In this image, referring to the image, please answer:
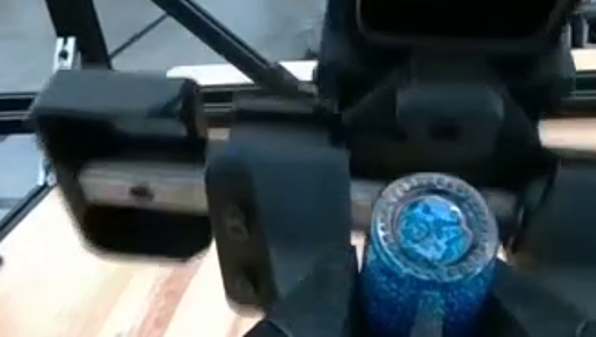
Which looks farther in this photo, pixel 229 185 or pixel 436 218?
pixel 229 185

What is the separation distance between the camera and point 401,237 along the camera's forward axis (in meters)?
0.08

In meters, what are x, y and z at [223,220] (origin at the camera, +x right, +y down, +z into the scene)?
(-0.016, 0.012, 0.133)

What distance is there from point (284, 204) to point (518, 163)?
5.8 cm

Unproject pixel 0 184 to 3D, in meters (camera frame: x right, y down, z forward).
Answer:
(-1.194, 0.063, 2.461)

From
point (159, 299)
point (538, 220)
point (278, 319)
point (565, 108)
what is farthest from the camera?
point (565, 108)

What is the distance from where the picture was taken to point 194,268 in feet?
1.44

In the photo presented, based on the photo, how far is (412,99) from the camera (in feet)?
0.44

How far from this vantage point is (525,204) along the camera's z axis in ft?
0.43

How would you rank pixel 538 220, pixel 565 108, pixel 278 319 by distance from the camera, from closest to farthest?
pixel 278 319 < pixel 538 220 < pixel 565 108

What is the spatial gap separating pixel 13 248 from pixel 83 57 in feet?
0.72

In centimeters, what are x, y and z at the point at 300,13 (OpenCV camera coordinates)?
(2.3, -92.4, 352.3)

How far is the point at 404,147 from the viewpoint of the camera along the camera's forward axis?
13.9 centimetres

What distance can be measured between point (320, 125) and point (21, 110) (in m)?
0.67

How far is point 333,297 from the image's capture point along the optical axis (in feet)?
0.26

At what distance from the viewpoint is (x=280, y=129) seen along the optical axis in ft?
0.46

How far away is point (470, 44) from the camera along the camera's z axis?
0.444 feet

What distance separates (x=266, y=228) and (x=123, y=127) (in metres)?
0.04

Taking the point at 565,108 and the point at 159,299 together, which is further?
the point at 565,108

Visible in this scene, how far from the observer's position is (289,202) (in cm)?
12.2

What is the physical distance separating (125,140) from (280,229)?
0.05 m

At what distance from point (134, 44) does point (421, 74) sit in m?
3.52

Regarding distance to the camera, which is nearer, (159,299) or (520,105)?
(520,105)
